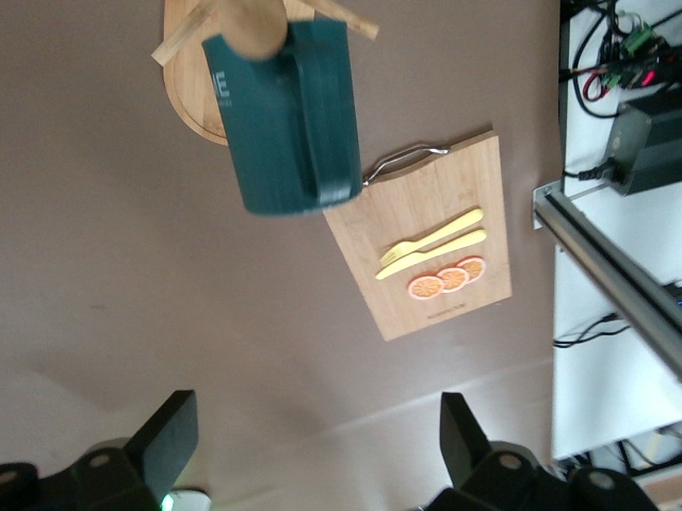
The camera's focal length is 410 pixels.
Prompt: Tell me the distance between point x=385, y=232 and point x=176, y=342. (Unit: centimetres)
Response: ~38.6 centimetres

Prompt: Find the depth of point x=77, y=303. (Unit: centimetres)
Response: ~58.2 centimetres

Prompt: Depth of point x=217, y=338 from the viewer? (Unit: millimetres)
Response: ~686 millimetres

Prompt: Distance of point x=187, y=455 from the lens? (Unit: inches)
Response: ~5.5 inches

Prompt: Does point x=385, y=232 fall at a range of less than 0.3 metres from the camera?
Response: No

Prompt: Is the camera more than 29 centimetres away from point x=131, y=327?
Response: Yes

